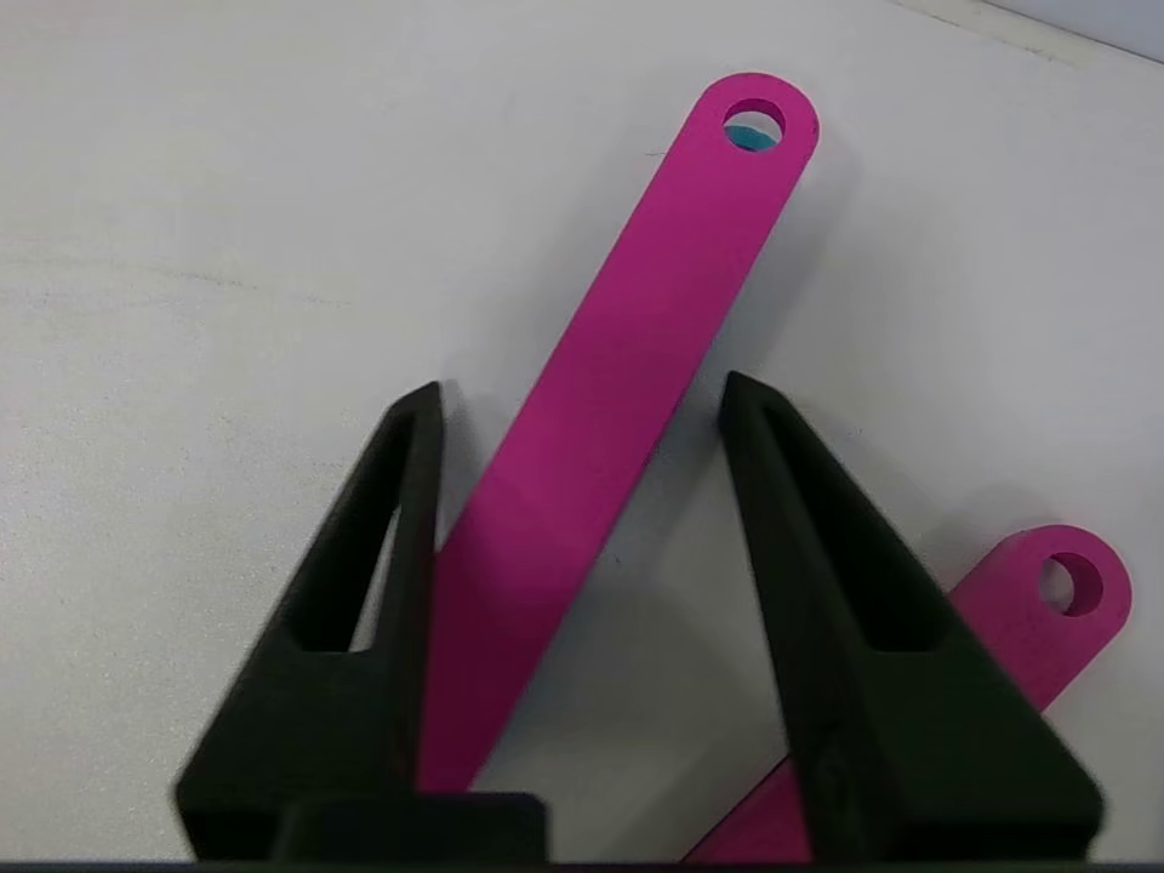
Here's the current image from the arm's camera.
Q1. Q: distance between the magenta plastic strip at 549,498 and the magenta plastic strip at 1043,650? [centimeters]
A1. Around 7.3 cm, point to point.

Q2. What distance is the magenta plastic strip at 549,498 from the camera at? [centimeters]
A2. About 11.3 cm from the camera.

